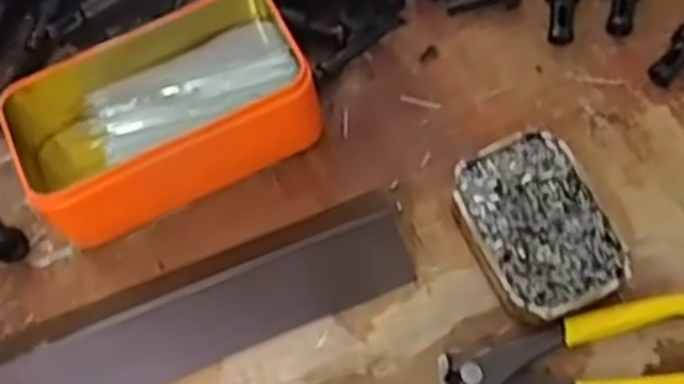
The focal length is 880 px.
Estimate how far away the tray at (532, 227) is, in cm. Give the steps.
Edges: (496, 142), (580, 309)
Actual span: about 8.8 cm
Span in the image = sqrt((580 - 496)^2 + (309 - 142)^2) = 187 px
Depth = focal length * actual span / span in the image = 880 * 8.8 / 187 = 41.4 cm
